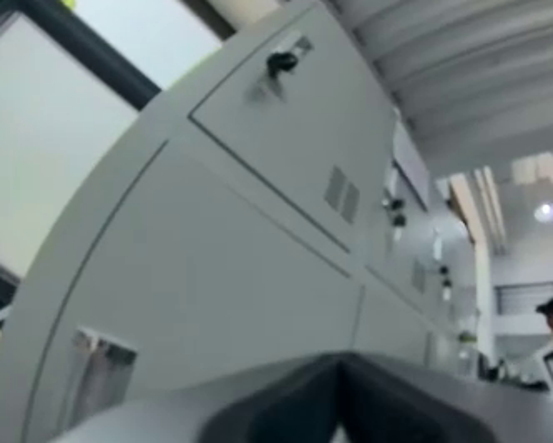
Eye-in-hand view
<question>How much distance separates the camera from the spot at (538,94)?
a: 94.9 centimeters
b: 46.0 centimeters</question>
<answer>a</answer>
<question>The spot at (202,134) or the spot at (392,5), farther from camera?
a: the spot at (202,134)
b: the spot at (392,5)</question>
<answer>b</answer>
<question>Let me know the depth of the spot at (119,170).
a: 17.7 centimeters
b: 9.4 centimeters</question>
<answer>a</answer>
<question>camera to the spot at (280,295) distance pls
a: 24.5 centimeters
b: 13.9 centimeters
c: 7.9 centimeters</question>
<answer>a</answer>
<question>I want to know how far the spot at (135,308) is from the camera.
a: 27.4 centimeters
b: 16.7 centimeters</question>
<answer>b</answer>
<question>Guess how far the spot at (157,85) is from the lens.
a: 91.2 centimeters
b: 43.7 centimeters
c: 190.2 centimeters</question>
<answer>a</answer>
